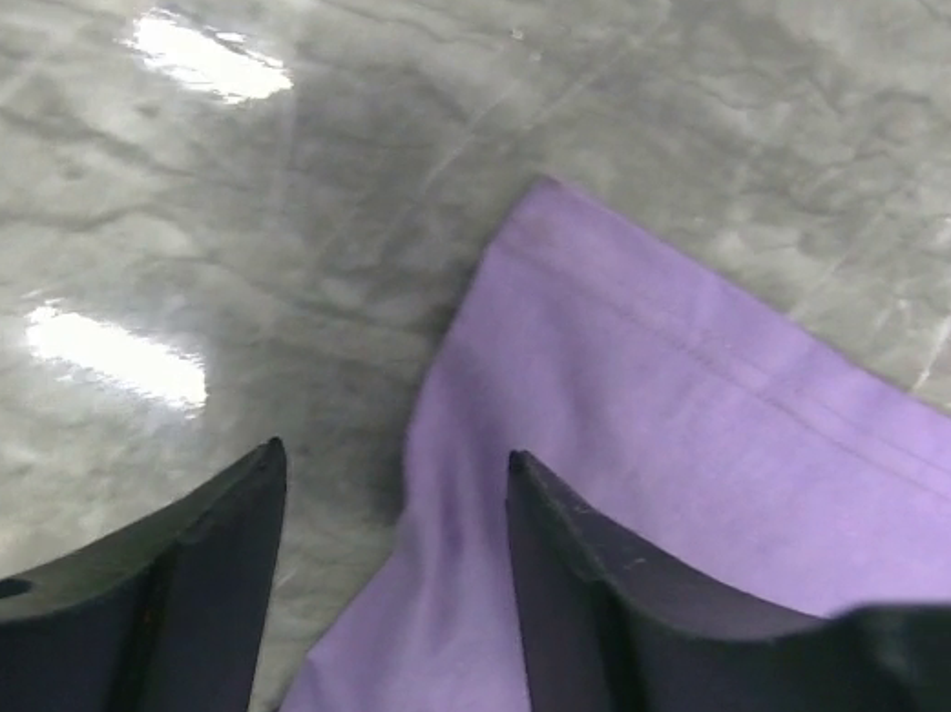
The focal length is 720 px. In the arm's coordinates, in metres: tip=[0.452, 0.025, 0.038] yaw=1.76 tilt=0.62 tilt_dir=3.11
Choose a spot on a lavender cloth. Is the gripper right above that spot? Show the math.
Lavender cloth: pixel (793, 475)
Spot straight below the gripper: (383, 425)
Offset right in the image ≈ 0.113 m
Offset up in the image ≈ -0.018 m
Image right, in the arm's axes = (cos(yaw), sin(yaw)) = (cos(1.76), sin(1.76)) = (-0.188, 0.982)
Image up, in the arm's axes = (-sin(yaw), cos(yaw)) = (-0.982, -0.188)
Move = offset right × image right + offset up × image up = 0.113 × (-0.188, 0.982) + (-0.018) × (-0.982, -0.188) = (-0.004, 0.114) m
New position = tip + move = (0.452, 0.025) + (-0.004, 0.114) = (0.448, 0.139) m
Distance to move = √((-0.004)² + 0.114²) = 0.114 m
Lined up (within 0.02 m)? 0.114 ≥ 0.02, so no
